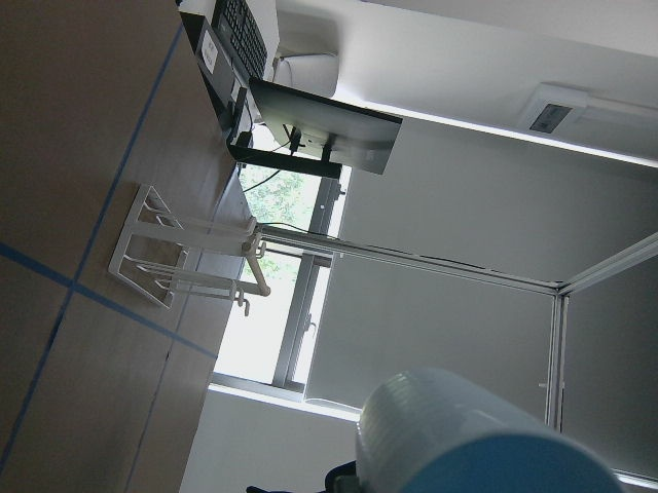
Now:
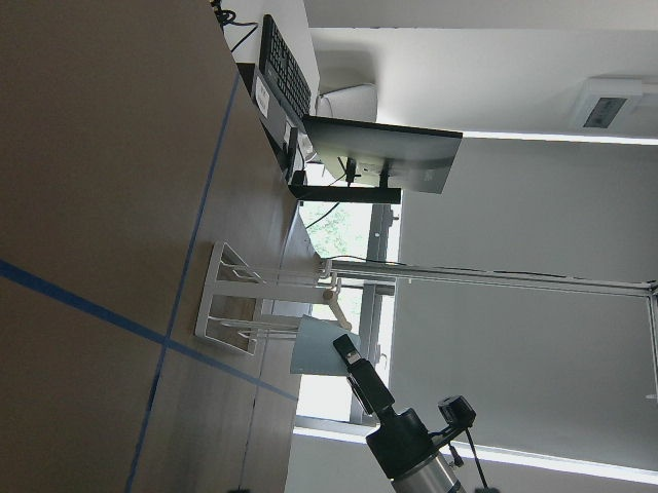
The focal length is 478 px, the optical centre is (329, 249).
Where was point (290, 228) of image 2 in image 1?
[225, 188]
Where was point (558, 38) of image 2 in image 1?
[518, 39]
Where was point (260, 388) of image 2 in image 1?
[176, 342]
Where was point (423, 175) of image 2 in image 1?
[364, 154]
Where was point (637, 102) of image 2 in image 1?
[581, 113]
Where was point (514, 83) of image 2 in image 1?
[472, 76]
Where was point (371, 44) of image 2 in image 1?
[338, 14]
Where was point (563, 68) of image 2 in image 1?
[519, 69]
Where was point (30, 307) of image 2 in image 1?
out of view
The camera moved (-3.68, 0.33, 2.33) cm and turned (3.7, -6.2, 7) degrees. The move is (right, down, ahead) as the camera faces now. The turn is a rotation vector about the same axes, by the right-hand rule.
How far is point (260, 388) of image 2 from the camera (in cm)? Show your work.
Same point in image 1: (176, 342)
Lens distortion: small
Corrected for the turn = (176, 342) rotated by (-3.7, 6.2, -7) degrees = (243, 386)
Parallax in x = 243 − 260 = -17 px
Pixels from centre = 243 − 329 = -86 px
Depth = (focal length × move right − pixels from centre × move ahead) ÷ parallax = (478 × (-3.68) − (-86) × 2.33) ÷ (-17) = (-1759.04 − (-200.38)) ÷ (-17) = -1558.66 ÷ (-17) = 91.7 cm
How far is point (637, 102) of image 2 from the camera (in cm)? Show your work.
Same point in image 1: (581, 113)
Lens distortion: small
Corrected for the turn = (581, 113) rotated by (-3.7, 6.2, -7) degrees = (628, 104)
Parallax in x = 628 − 637 = -9 px, too small to triangulate
Depth by eye ≈ 230.6 cm
